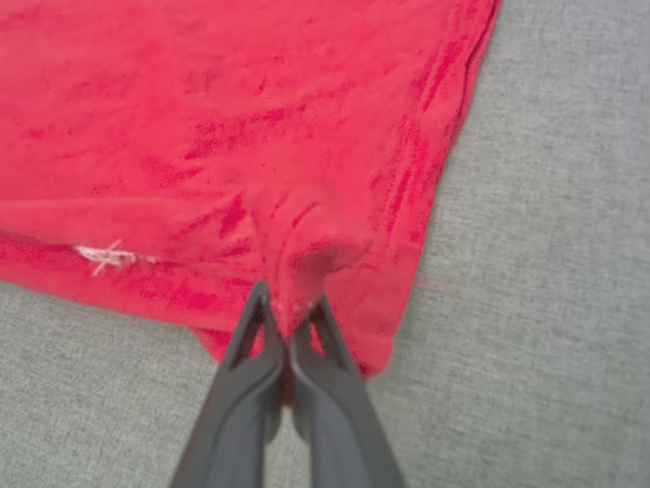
<question>What distance is the spot at pixel (159,327) from the camera at? No need to be exact.</question>
<answer>18 cm</answer>
<question>Depth of the spot at pixel (232,226) from the viewer? No need to be exact.</question>
<answer>18 cm</answer>
<question>Checking: how far is the spot at pixel (406,385) from my camera right now? No need to be exact.</question>
<answer>16 cm</answer>
